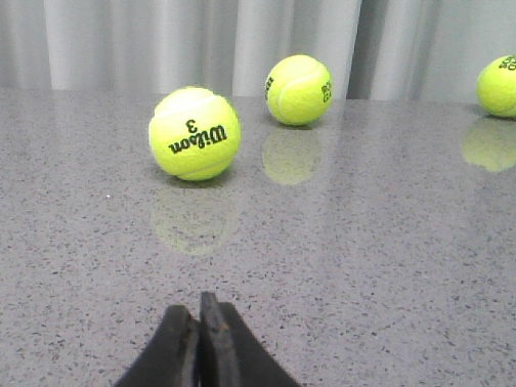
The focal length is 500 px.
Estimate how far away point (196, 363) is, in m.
0.105
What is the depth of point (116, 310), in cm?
23.9
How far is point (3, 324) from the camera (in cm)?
23.0
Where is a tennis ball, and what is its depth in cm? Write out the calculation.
Pixel: (195, 133)
Endpoints: (151, 117), (236, 150)
Apparent span = sqrt((236 - 151)^2 + (150 - 117)^2) = 91 px
Physical span: about 6.7 cm
Depth = focal length * physical span / apparent span = 500 * 6.7 / 91 = 36.8 cm
